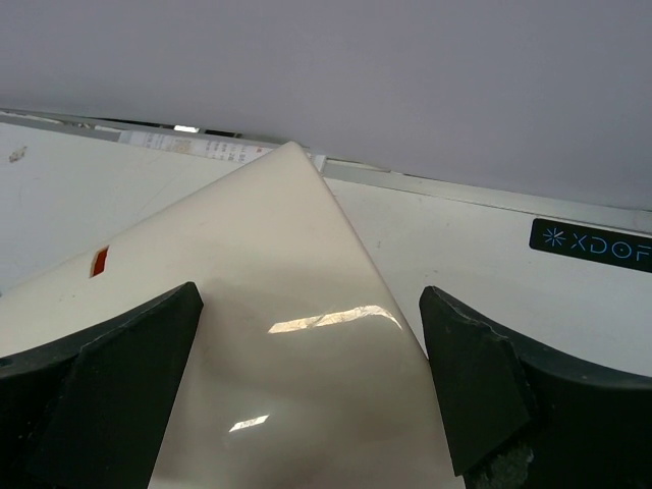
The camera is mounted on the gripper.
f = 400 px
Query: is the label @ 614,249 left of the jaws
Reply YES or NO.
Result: NO
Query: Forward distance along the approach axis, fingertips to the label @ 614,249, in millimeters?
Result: 153mm or so.
